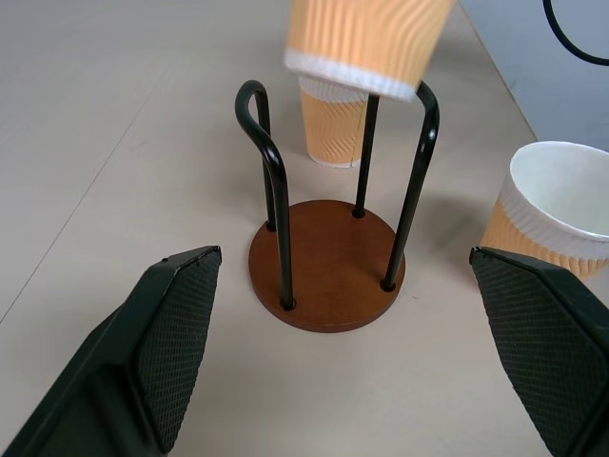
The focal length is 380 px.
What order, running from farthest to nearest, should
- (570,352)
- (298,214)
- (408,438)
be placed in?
(298,214)
(408,438)
(570,352)

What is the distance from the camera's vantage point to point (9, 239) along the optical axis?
0.27m

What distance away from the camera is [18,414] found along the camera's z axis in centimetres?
19.7

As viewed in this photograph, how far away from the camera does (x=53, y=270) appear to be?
0.835 feet

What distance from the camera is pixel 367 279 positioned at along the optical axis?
23.8cm

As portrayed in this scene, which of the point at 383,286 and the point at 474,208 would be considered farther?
the point at 474,208

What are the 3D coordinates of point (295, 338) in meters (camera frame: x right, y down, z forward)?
(-0.006, 0.064, 0.222)

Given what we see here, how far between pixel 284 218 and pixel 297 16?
0.259ft

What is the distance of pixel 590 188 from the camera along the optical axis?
0.705 feet

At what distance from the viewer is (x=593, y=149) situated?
0.21 metres

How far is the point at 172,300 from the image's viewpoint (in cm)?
7.2

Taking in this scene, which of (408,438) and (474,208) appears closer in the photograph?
(408,438)

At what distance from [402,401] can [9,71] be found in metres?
0.54

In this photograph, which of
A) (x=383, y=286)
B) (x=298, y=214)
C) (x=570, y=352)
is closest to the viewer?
(x=570, y=352)

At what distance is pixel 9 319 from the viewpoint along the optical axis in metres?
0.23

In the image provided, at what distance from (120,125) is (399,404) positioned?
34.4 cm

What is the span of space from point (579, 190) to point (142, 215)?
29.5cm

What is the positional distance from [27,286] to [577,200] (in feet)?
1.16

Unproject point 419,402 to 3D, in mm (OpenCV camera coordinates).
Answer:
(61, 91, 199)

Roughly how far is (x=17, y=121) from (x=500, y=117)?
18.92 inches

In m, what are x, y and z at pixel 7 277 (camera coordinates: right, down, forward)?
(-0.203, 0.031, 0.251)

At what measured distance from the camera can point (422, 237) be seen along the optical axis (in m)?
0.27

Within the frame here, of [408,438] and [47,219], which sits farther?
[47,219]
